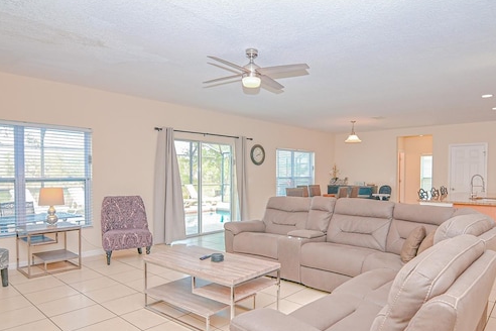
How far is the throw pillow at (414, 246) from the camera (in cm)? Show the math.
Endpoints: (422, 226), (403, 262)
Actual size: about 39.6 cm
Size in the image = sqrt((422 - 403)^2 + (262 - 226)^2) = 41 px
Focal length: about 340 px
Depth = focal length * actual size / size in the image = 340 * 39.6 / 41 = 328.4 cm
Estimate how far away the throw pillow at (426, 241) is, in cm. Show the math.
Endpoints: (434, 230), (417, 254)
Actual size: about 26.9 cm
Size in the image = sqrt((434 - 417)^2 + (254 - 230)^2) = 29 px
Depth = focal length * actual size / size in the image = 340 * 26.9 / 29 = 315.4 cm
